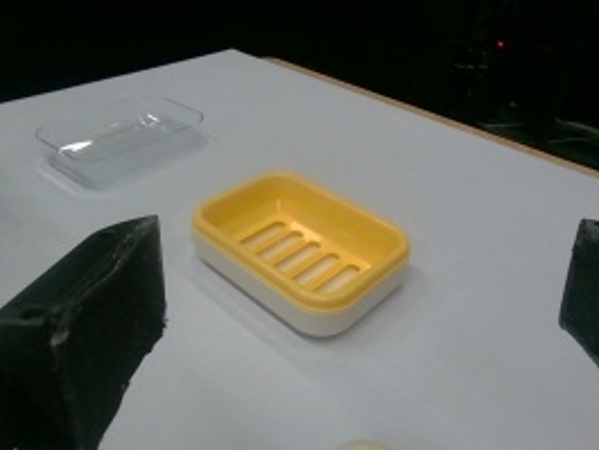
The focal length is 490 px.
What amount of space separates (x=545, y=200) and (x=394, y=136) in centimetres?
16.6

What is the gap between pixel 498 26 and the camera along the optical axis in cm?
203.5

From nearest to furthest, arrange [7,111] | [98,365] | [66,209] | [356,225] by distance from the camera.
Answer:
[98,365] < [356,225] < [66,209] < [7,111]

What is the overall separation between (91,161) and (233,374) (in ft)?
0.91

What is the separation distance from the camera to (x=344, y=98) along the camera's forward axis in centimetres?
60.8

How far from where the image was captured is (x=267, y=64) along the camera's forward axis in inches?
27.93

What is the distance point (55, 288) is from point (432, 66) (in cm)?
197.8

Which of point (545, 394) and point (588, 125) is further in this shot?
point (588, 125)

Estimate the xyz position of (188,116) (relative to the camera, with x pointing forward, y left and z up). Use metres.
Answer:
(0.538, 0.120, 0.118)

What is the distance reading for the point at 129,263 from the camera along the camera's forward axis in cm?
7.3

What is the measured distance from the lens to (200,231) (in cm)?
31.8

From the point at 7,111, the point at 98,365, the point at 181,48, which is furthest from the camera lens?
the point at 181,48

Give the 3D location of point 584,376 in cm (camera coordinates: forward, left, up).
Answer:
(27.0, -16.0, -8.5)

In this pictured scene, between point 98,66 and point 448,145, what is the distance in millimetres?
563

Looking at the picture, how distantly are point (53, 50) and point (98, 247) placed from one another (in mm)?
761

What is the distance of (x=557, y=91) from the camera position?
202.5 centimetres

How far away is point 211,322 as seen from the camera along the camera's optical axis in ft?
0.97

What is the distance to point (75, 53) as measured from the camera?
740mm

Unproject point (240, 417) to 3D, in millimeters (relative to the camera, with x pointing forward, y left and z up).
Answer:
(245, 29, -96)

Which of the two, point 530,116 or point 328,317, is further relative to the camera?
point 530,116

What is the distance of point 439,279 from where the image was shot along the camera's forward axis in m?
0.34

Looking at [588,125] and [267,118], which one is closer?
[267,118]

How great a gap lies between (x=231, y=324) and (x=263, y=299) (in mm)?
24
